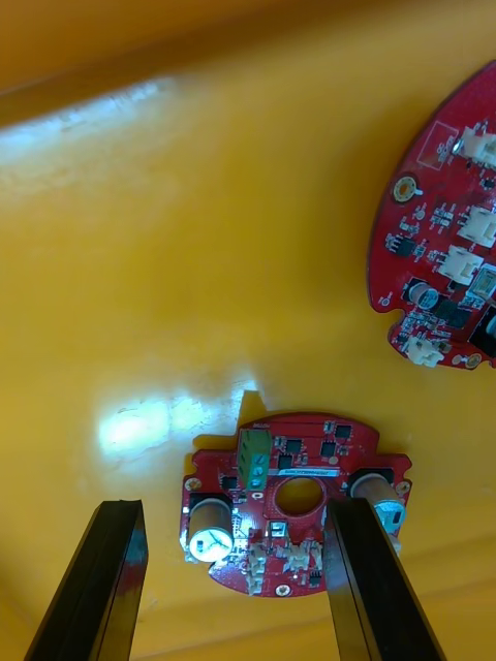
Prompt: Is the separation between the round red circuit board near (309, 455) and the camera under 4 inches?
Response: Nope.

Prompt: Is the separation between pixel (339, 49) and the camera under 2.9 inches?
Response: Nope.

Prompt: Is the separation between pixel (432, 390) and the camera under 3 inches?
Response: Nope.

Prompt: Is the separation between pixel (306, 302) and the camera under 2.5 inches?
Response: Nope.

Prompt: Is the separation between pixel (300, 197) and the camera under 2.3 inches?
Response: Nope.

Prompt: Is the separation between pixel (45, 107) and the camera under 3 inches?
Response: Nope.

